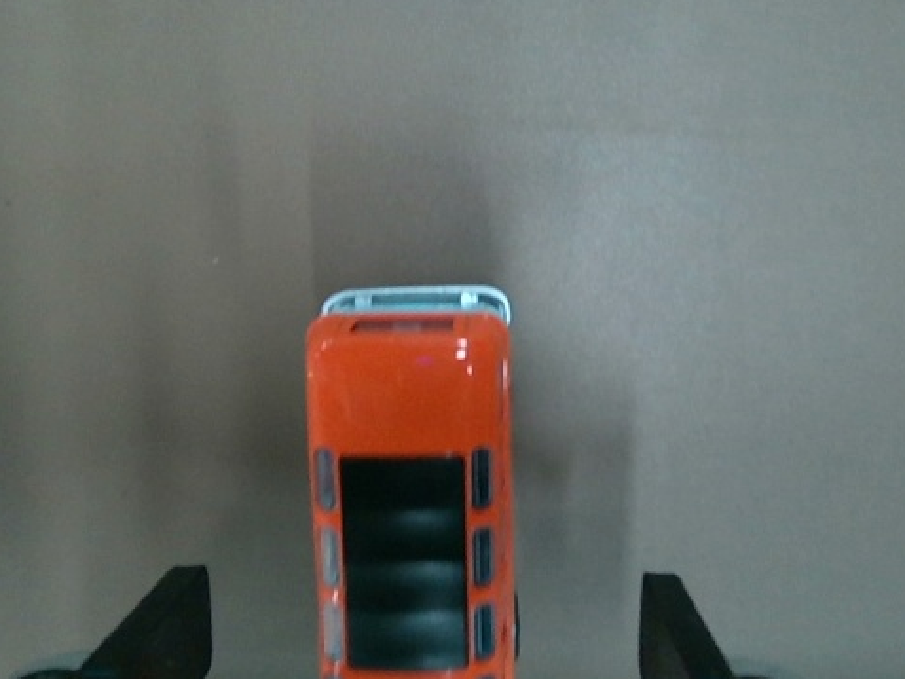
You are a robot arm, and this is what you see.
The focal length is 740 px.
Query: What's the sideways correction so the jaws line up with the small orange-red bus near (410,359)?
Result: Left: 0.3 cm.
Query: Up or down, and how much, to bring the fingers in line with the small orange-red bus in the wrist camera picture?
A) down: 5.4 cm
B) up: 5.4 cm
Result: B) up: 5.4 cm
